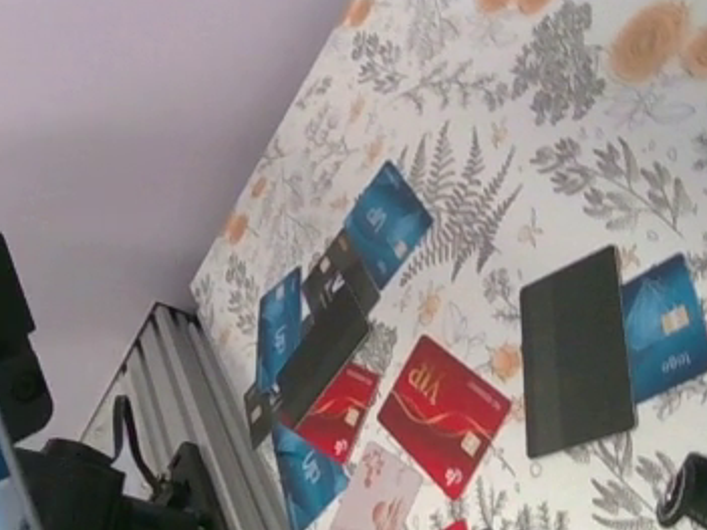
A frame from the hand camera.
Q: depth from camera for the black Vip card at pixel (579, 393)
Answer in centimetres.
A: Roughly 35.8 centimetres.
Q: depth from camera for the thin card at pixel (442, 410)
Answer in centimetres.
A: Roughly 42.9 centimetres.
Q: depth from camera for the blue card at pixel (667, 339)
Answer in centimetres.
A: Roughly 33.2 centimetres.
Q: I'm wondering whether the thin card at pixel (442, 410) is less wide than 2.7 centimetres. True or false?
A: False.
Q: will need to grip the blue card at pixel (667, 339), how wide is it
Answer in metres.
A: Roughly 0.031 metres.
